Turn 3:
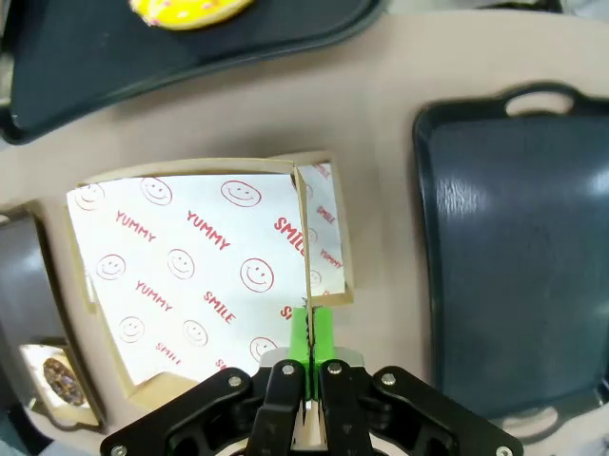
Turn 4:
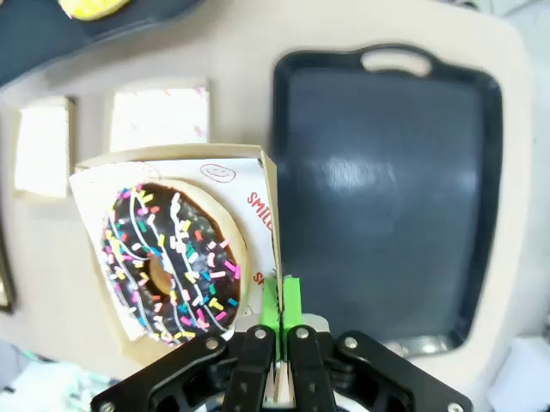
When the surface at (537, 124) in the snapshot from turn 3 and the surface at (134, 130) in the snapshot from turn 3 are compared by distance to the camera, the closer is the surface at (537, 124) in the snapshot from turn 3.
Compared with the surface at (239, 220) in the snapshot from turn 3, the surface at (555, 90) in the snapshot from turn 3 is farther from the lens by 12cm.
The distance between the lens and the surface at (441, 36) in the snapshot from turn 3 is 27cm.
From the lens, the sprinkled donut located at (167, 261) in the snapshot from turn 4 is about 14cm away.
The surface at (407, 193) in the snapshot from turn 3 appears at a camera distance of 31cm.
